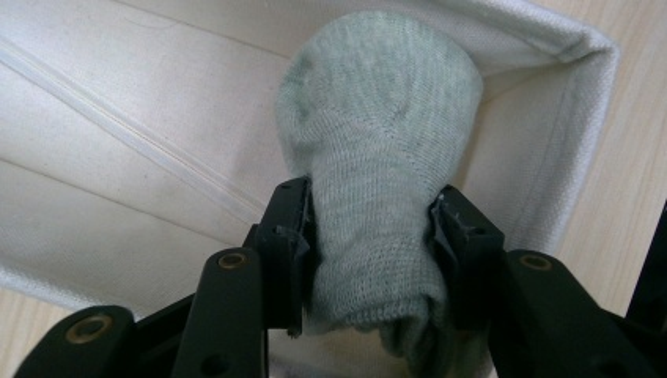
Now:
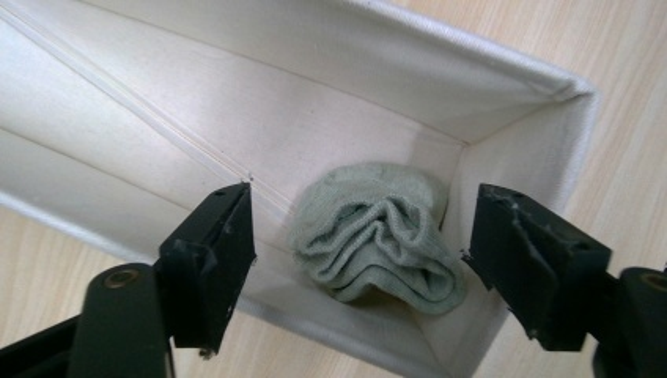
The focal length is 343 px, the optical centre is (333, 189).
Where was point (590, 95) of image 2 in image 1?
[608, 51]
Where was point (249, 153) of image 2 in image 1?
[198, 139]
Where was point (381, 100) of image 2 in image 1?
hidden
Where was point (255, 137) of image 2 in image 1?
[205, 120]
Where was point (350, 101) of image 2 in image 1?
hidden
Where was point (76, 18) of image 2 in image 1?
out of view
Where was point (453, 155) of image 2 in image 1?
hidden
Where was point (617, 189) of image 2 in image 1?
[604, 166]
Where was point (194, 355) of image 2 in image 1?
hidden
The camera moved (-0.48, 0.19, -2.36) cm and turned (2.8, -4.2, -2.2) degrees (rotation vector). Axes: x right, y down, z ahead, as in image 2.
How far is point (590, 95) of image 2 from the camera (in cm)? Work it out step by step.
In image 1: (608, 51)
Lens distortion: small
With the camera's turn undone = (608, 51) rotated by (-2.8, 4.2, 2.2) degrees = (651, 73)
Shift in x = 651 - 590 = 61 px
Pixels from centre = 651 - 333 = 318 px
Depth = (focal length × move right - pixels from centre × move ahead) / shift = (343 × (-0.48) - 318 × (-2.36)) / 61 = (-164.64 - (-750.48)) / 61 = 585.84 / 61 = 9.6 cm
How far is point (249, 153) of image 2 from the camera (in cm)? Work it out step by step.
In image 1: (198, 139)
Lens distortion: small
With the camera's turn undone = (198, 139) rotated by (-2.8, 4.2, 2.2) degrees = (229, 153)
Shift in x = 229 - 249 = -20 px
Pixels from centre = 229 - 333 = -104 px
Depth = (focal length × move right - pixels from centre × move ahead) / shift = (343 × (-0.48) - (-104) × (-2.36)) / (-20) = (-164.64 - 245.44) / (-20) = -410.08 / (-20) = 20.5 cm
